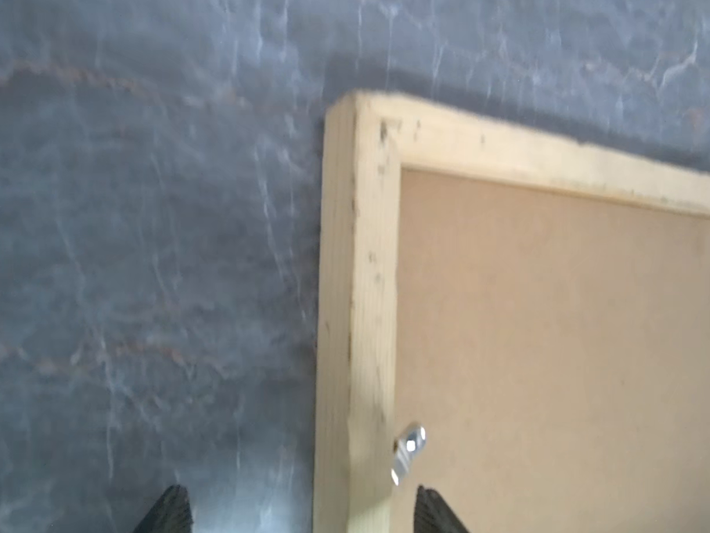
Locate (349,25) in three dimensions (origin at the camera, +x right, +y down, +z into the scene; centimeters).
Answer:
(-0.3, -6.9, 12.3)

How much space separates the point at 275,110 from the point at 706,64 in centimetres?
24.6

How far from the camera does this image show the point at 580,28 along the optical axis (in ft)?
0.592

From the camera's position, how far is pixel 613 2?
0.193 meters

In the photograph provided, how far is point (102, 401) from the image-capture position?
85 mm

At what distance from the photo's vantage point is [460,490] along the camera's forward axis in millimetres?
129

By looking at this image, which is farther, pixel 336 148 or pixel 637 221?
pixel 637 221

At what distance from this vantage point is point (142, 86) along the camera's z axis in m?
0.092

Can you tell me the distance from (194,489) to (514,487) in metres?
0.109

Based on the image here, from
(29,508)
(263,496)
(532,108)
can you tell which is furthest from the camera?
(532,108)

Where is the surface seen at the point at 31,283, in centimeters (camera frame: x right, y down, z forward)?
(-7.4, 0.4, 7.9)

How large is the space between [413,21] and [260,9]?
0.054 metres

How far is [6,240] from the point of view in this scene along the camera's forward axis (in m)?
0.077

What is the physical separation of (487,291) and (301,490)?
84mm

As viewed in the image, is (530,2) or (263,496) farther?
(530,2)

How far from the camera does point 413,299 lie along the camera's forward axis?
12.1cm

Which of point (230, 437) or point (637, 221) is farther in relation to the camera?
point (637, 221)

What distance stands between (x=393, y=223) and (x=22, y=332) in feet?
0.303

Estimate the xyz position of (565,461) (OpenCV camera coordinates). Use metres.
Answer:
(0.078, 0.069, 0.155)

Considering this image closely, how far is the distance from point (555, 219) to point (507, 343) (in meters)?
0.047

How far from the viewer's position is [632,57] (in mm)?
200

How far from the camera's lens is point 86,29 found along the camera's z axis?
0.086m

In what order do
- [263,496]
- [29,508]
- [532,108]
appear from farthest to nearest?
[532,108]
[263,496]
[29,508]
